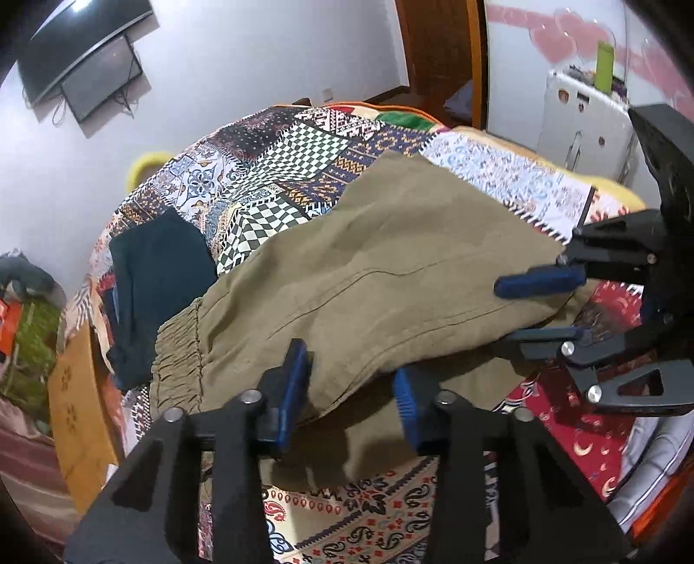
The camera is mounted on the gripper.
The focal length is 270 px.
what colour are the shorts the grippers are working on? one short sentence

The shorts are khaki brown.

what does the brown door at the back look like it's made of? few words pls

Wood, by the look of it

I'd like the distance from the camera to the patchwork bedspread @ [277, 173]. In cm, please. Tell me briefly.

About 49.3 cm.

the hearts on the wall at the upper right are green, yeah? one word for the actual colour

Pink

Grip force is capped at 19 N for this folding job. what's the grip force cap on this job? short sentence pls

The grip force cap is 19 N.

